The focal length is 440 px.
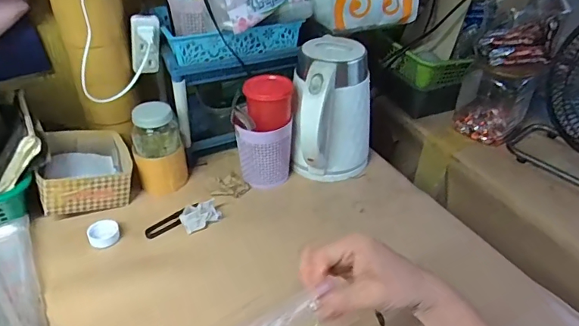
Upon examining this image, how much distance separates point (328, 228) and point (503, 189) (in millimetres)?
346

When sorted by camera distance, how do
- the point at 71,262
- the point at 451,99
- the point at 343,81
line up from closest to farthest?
the point at 71,262 < the point at 343,81 < the point at 451,99

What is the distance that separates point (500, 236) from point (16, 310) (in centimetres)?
79.8

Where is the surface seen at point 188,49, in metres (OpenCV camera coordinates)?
(-0.164, -0.185, 0.719)

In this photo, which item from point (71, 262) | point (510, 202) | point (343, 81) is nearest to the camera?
point (71, 262)

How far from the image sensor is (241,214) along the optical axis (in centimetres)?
72.0

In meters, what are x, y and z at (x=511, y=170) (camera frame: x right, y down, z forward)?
(0.429, 0.014, 0.852)

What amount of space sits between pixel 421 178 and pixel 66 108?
74.9 centimetres

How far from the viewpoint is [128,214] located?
2.268ft

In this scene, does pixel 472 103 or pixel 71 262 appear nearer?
pixel 71 262

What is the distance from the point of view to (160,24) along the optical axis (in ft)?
2.36

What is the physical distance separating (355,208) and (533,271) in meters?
0.38

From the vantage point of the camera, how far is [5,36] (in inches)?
28.27

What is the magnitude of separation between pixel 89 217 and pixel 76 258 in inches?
3.14

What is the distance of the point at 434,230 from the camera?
67.9 centimetres

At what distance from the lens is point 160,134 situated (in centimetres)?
71.7

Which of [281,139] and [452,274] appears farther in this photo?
[281,139]

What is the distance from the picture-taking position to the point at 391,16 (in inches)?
33.66

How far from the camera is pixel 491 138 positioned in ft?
2.99

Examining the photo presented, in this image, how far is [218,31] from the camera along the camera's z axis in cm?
70.8

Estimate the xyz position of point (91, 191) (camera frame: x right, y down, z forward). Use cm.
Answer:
(-30.1, 4.3, 67.8)

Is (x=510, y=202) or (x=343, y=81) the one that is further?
(x=510, y=202)

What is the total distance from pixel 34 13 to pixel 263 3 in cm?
37.5
